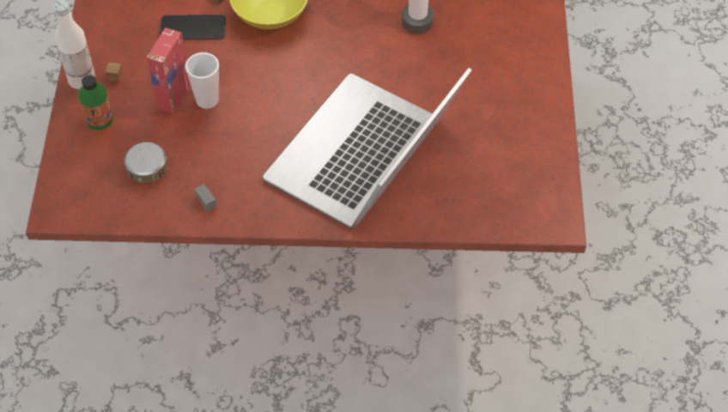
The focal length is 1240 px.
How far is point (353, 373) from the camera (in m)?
2.994
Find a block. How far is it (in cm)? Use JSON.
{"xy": [205, 197], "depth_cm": 251.4}
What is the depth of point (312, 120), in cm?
264.4
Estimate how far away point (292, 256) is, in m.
3.179
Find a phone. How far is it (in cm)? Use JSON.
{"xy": [196, 26], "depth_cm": 279.7}
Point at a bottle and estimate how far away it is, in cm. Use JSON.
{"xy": [72, 46], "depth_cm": 259.1}
